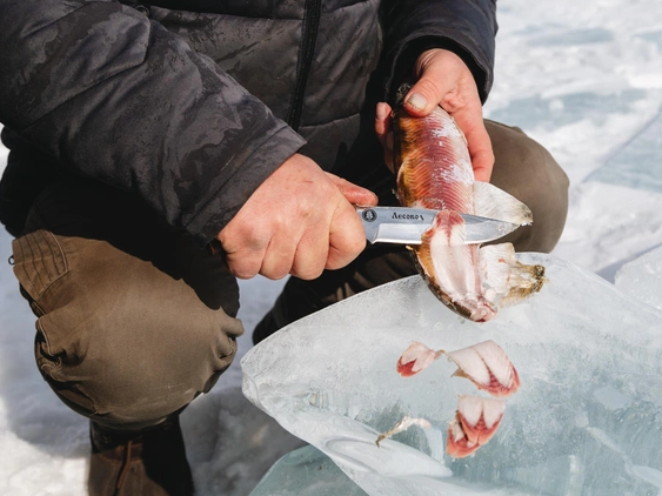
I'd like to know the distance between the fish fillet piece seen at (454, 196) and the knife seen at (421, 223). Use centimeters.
They're about 6.6 cm apart.

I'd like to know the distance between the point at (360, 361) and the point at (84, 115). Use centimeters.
They're about 28.4 cm apart.

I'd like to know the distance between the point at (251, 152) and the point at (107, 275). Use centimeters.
They're about 18.4 cm apart.

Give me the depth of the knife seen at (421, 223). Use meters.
0.960 m or so.

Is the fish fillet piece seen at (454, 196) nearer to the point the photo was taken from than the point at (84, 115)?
no

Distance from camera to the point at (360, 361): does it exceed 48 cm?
yes

